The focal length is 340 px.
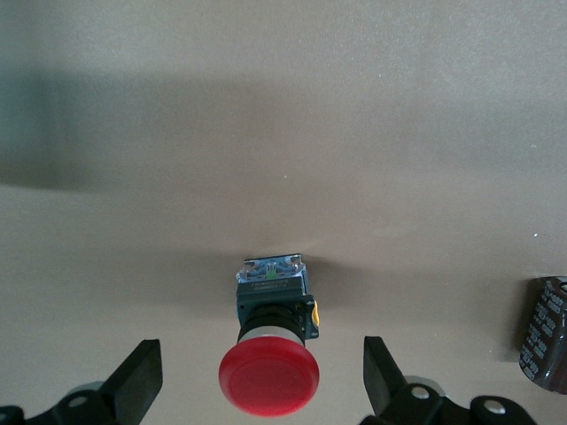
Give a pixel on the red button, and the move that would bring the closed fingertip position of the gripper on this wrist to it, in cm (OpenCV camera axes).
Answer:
(268,376), offset (0.4, -0.3, -3.8)

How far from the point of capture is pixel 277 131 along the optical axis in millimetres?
168

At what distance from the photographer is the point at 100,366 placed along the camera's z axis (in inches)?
8.84

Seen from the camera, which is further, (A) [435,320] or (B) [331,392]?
(B) [331,392]

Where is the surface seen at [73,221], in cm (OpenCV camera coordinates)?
(-11.6, 0.3, 18.6)

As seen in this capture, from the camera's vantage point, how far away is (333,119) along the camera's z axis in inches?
6.53

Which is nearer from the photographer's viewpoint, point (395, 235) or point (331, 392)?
point (395, 235)

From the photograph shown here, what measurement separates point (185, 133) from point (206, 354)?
0.459 feet

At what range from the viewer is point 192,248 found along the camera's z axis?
0.192m

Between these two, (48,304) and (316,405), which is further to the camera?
(316,405)

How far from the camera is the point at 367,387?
143 millimetres

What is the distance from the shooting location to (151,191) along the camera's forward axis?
7.08 inches

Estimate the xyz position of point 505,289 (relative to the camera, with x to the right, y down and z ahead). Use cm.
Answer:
(13.0, 4.4, 20.1)

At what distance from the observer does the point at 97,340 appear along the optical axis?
0.217 m

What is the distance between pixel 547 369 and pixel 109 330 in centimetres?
25.9

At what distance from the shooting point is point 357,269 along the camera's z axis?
0.645 feet

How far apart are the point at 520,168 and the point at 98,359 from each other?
274 millimetres

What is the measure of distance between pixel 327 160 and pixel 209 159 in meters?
0.059
